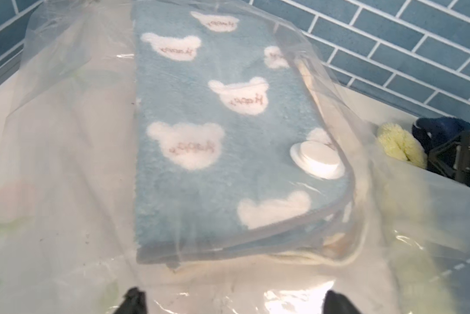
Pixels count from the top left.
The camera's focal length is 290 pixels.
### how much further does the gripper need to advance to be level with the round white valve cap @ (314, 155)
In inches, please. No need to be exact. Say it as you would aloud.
eight inches

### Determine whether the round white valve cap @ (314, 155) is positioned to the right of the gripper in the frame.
yes

